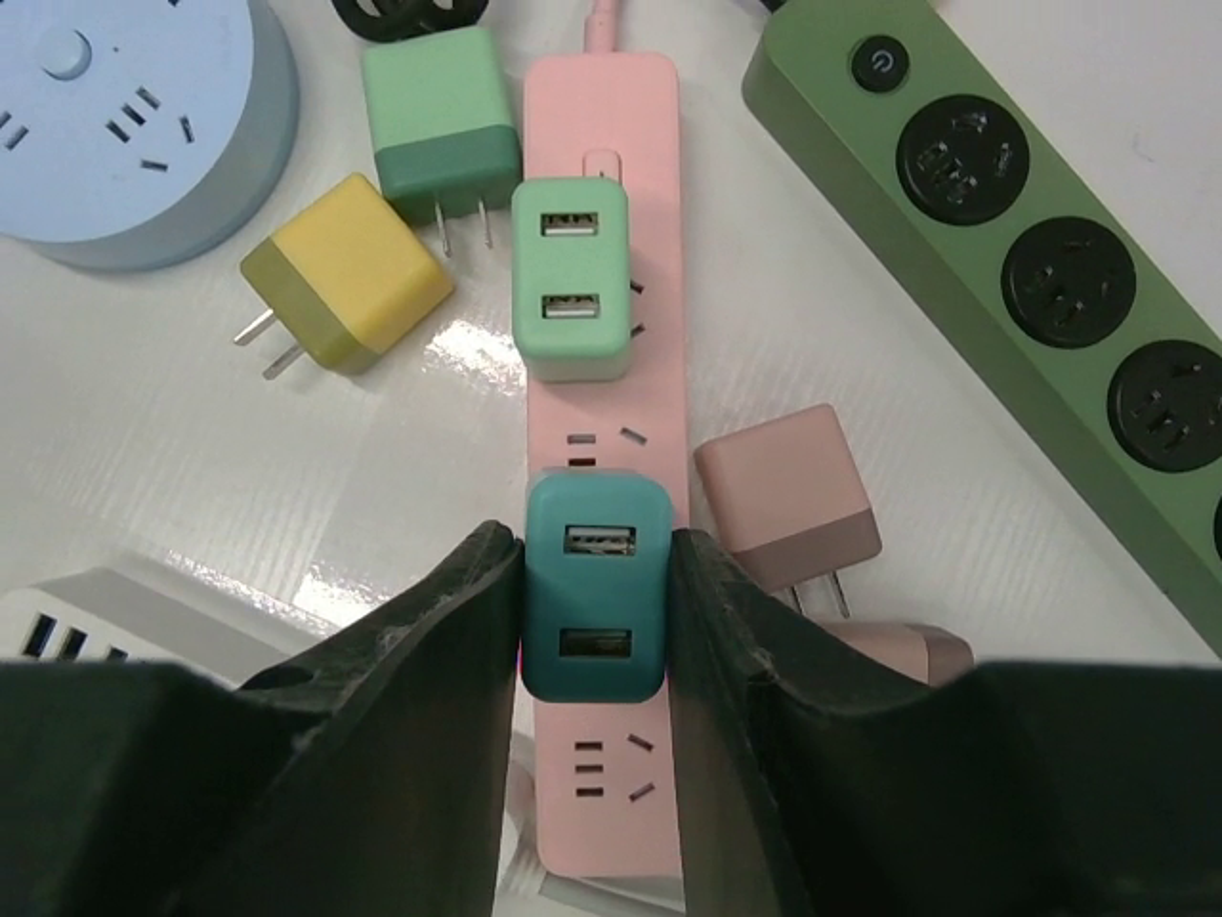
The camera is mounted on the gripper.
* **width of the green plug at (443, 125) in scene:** 40 mm
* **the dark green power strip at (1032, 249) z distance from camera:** 206 mm
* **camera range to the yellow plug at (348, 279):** 208 mm
